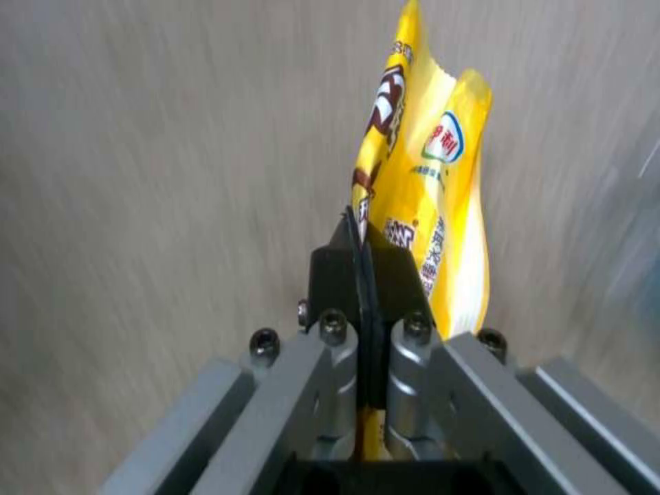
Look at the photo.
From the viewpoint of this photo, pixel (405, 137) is 13.7 centimetres away.
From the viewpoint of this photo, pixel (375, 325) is 9.9 centimetres away.
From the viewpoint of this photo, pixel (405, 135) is 13.7 centimetres away.
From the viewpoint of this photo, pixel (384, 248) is 11.9 centimetres away.
